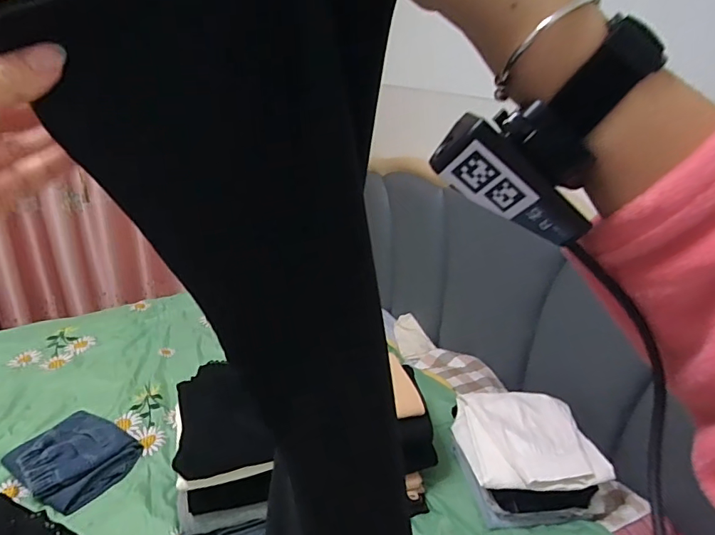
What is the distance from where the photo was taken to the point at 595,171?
190mm

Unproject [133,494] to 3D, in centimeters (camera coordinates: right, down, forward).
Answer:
(-51.0, 51.7, 106.1)

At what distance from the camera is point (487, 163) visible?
0.190 m

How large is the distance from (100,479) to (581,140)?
1.244m

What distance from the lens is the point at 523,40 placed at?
0.183 m

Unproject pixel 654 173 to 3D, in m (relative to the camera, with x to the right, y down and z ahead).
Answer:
(0.115, -0.037, 0.180)

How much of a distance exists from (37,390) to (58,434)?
0.916 feet

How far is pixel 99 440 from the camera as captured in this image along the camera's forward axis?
44.96 inches

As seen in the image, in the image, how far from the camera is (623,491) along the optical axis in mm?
1164

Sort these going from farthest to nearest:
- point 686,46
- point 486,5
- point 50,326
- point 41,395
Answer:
point 50,326
point 41,395
point 686,46
point 486,5

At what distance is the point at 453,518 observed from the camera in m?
1.069

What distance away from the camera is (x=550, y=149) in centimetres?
18.8

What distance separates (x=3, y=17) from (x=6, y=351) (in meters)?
1.649

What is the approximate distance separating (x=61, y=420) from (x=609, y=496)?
54.44 inches

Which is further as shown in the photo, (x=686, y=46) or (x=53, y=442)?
(x=53, y=442)

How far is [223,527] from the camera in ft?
3.192

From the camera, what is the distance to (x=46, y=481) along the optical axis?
1.029 metres

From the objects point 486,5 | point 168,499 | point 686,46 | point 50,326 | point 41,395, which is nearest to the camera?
point 486,5

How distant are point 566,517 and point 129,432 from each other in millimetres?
1078

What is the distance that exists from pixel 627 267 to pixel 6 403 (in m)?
1.564

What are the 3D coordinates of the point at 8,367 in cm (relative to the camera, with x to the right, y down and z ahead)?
(-106.3, 30.4, 141.8)

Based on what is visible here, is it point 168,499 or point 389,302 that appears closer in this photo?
point 168,499

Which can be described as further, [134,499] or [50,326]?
[50,326]
